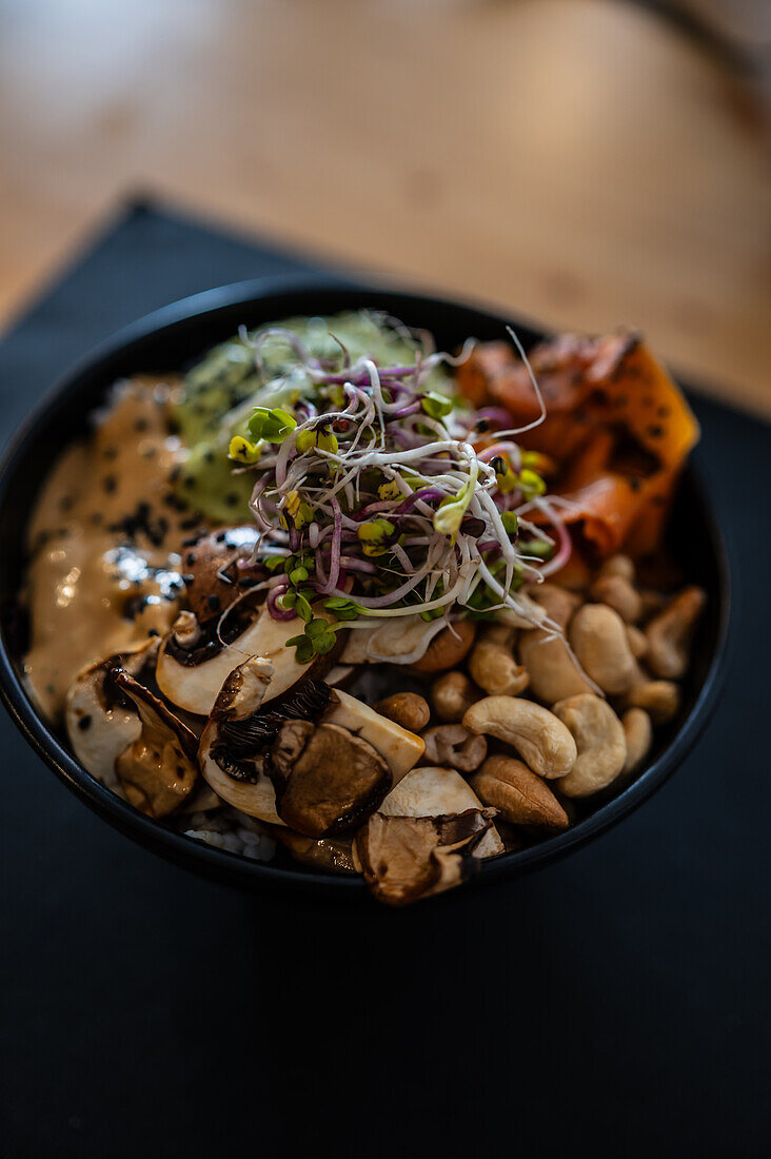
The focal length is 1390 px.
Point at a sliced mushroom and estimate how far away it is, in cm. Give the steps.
Pixel: (216, 661)
Opposite edges: (158, 668), (341, 640)
Span in pixels = sqrt((341 - 158)**2 + (668 - 640)**2) = 185 px
Actual span ~ 4.1 cm
Depth = focal length * actual span / span in pixels = 1390 * 4.1 / 185 = 30.8 cm
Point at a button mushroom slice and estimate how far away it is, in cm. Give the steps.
Pixel: (301, 752)
Opposite edges: (204, 731), (403, 773)
Span in pixels = sqrt((403 - 204)**2 + (773 - 731)**2) = 203 px
Actual span ~ 4.3 cm
Depth = focal length * actual span / span in pixels = 1390 * 4.3 / 203 = 29.4 cm
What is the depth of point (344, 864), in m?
0.295
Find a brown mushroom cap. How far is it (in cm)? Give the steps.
Pixel: (156, 754)
Opposite edges: (126, 672), (165, 814)
Span in pixels = sqrt((165 - 126)**2 + (814 - 672)**2) = 147 px
Actual span ~ 3.3 cm
Depth = focal length * actual span / span in pixels = 1390 * 3.3 / 147 = 31.2 cm
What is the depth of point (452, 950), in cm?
33.7
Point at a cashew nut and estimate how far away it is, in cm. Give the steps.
Pixel: (526, 732)
Opposite edges: (475, 704), (574, 761)
Span in pixels = sqrt((574 - 475)**2 + (761 - 704)**2) = 114 px
Actual span ~ 2.5 cm
Depth = focal length * actual span / span in pixels = 1390 * 2.5 / 114 = 30.5 cm
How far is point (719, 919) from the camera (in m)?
0.350
